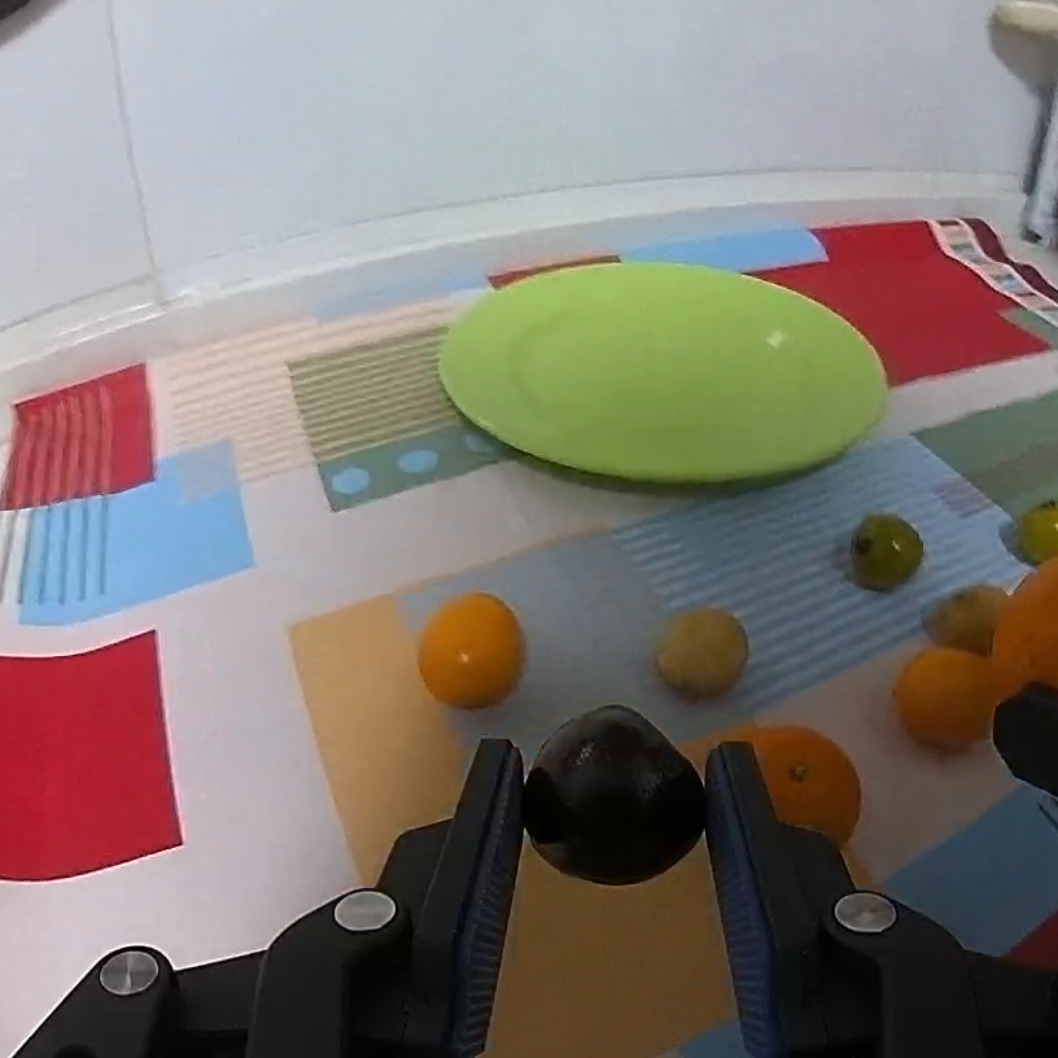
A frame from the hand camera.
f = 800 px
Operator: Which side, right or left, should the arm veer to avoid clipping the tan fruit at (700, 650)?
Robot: left
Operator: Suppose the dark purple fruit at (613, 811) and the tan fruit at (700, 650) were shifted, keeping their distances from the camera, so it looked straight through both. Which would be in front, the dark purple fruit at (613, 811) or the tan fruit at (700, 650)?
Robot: the dark purple fruit
